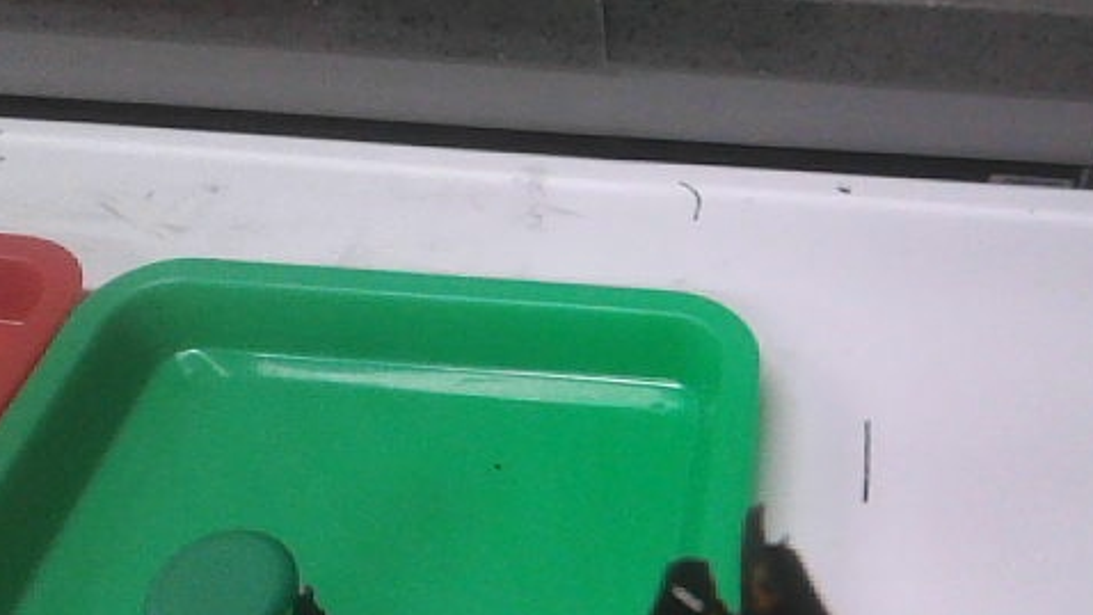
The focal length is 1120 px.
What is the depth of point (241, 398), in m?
0.434
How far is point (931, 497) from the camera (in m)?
0.407
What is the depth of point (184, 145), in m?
0.546
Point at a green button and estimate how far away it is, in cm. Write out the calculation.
Location: (222, 600)
Opposite edges: (147, 597), (293, 597)
Span in pixels = 293 - 147 = 146 px
True span ≈ 3.6 cm
Distance = focal length × true span / span in pixels = 1120 × 3.6 / 146 = 27.6 cm
